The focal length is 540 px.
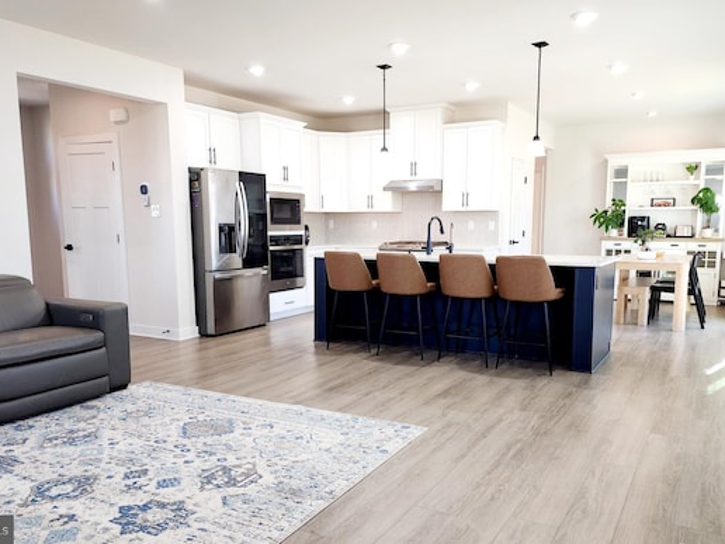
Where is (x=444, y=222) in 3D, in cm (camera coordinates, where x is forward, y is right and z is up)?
(753, 115, 69)

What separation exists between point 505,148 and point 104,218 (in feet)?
15.9

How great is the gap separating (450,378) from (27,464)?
9.03ft

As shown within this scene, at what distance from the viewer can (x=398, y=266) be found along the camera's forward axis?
184 inches

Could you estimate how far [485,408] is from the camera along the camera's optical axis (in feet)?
11.5

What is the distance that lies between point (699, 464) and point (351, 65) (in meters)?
4.40

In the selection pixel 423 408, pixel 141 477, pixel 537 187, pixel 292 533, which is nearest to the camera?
pixel 292 533

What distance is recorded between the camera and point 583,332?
13.8 ft

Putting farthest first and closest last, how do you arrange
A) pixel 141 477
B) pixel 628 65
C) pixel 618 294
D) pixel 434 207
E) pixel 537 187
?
pixel 537 187 → pixel 434 207 → pixel 618 294 → pixel 628 65 → pixel 141 477

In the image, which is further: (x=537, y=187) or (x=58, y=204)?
(x=537, y=187)

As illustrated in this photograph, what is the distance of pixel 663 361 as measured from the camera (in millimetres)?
4592

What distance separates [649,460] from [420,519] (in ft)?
4.35

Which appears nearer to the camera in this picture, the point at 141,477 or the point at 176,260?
the point at 141,477

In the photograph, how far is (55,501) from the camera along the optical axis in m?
2.37

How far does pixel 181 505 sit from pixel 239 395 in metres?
1.48

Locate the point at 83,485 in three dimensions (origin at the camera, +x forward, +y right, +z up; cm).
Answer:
(251, -128, -98)

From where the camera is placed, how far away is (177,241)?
5.59 meters

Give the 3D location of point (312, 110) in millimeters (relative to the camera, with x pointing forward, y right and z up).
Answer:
(7702, -707, 2300)

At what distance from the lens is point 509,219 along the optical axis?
23.8 ft

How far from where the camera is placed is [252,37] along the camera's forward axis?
450cm

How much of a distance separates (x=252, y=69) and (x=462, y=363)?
11.6ft

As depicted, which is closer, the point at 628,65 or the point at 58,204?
the point at 628,65

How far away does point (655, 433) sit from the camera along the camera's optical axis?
3.06 meters
